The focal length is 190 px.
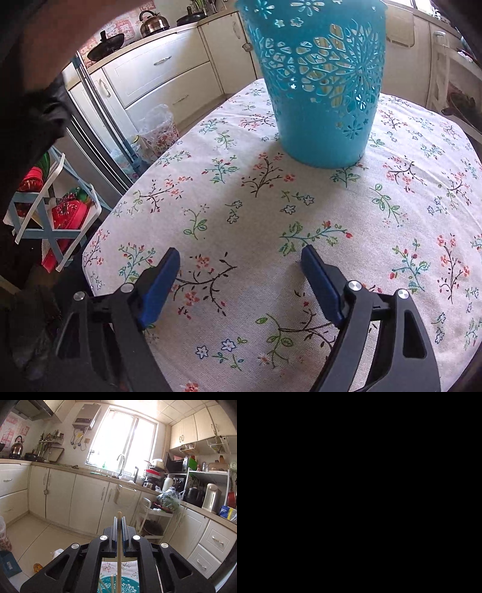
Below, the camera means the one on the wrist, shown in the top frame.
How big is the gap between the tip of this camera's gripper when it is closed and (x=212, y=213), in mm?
50

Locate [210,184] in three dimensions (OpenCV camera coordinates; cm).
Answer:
(-3.2, -1.9, 18.7)

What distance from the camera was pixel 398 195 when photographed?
12.3cm

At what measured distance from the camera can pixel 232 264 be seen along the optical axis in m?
0.128

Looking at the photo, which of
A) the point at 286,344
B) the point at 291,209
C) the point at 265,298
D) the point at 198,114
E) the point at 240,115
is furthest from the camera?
the point at 198,114

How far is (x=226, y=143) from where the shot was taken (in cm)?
22.7

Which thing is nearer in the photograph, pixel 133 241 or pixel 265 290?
pixel 265 290

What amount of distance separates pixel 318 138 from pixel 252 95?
22.5cm

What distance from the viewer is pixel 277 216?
14.5cm

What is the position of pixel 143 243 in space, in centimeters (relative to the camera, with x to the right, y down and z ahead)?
(-9.4, 4.0, 15.7)

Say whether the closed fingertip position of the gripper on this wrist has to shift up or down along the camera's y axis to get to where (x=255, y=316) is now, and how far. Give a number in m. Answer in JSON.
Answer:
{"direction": "down", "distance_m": 0.036}

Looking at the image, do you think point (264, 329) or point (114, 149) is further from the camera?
point (114, 149)

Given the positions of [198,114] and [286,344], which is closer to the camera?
[286,344]

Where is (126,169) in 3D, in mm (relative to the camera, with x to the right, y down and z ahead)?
(-557, -160, 757)

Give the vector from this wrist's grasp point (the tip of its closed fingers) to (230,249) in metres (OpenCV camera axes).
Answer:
(-0.009, -0.002, 0.007)

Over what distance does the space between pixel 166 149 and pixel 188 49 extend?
81.5cm

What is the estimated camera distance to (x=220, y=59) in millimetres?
1090

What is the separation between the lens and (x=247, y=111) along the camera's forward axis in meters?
0.270

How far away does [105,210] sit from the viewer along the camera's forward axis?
0.468 meters

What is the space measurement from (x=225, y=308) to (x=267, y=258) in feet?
0.149

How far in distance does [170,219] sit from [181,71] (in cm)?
130.7

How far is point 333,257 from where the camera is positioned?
113mm

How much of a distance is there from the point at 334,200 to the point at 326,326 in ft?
0.321

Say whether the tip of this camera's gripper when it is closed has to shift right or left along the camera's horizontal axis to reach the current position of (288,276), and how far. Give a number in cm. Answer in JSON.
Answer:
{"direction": "right", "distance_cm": 3.0}

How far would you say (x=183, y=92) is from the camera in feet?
3.644

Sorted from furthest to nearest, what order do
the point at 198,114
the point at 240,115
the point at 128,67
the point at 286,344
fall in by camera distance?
the point at 198,114, the point at 128,67, the point at 240,115, the point at 286,344

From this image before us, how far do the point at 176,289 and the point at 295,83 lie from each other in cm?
17.4
